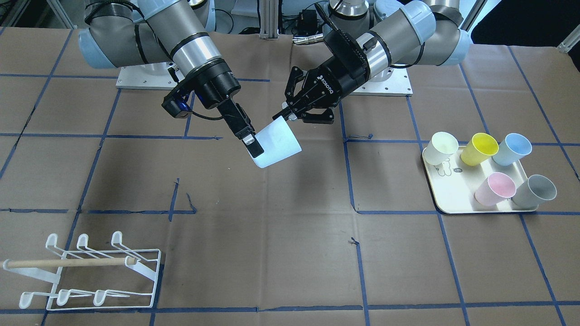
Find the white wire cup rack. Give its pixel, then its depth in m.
(121, 277), 0.752 m
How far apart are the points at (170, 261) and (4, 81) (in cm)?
86.8
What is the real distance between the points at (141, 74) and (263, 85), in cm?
40.9
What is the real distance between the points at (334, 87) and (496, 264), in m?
0.649
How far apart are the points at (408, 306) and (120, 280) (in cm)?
68.8
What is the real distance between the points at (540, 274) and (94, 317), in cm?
108.2
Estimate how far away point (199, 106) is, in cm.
102.7
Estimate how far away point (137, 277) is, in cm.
75.2
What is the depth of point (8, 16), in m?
2.271
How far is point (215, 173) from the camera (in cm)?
90.5
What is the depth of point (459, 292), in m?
0.775
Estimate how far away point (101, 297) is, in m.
0.588
